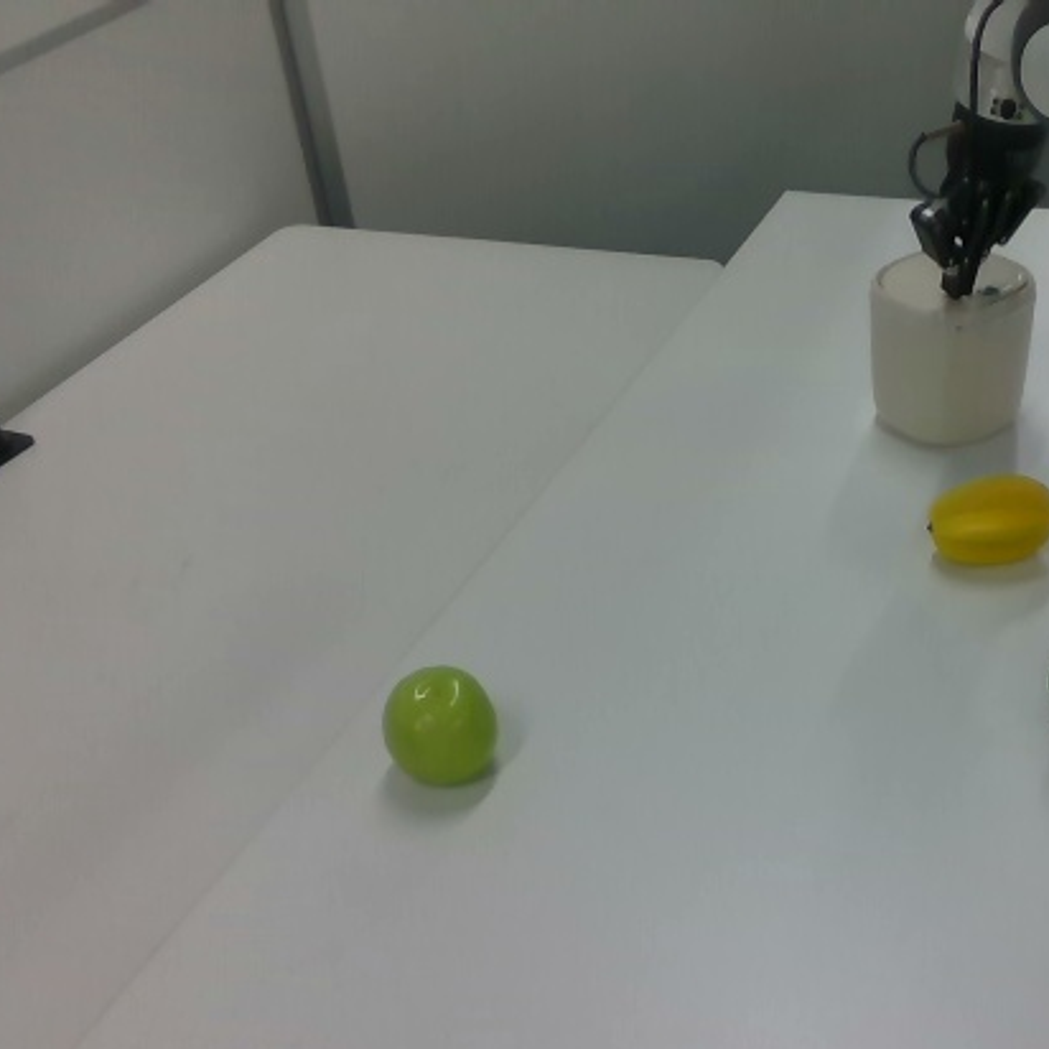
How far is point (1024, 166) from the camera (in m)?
1.220
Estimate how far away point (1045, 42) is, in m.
1.026
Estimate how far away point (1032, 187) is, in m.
1.296
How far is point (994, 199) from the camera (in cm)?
127.1
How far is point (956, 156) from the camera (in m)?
1.229
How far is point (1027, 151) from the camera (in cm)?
121.0
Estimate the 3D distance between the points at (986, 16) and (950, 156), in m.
0.121
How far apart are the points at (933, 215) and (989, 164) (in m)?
0.061
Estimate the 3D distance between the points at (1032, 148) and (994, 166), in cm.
3.2
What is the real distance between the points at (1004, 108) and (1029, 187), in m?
0.141
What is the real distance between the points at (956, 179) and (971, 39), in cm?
11.3
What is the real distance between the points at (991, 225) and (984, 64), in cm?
16.1
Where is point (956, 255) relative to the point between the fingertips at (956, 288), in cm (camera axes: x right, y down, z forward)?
-0.9, -1.6, -5.5
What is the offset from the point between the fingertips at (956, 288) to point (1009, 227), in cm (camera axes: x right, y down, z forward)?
3.9, -4.4, -3.7
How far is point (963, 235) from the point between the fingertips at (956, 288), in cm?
7.0
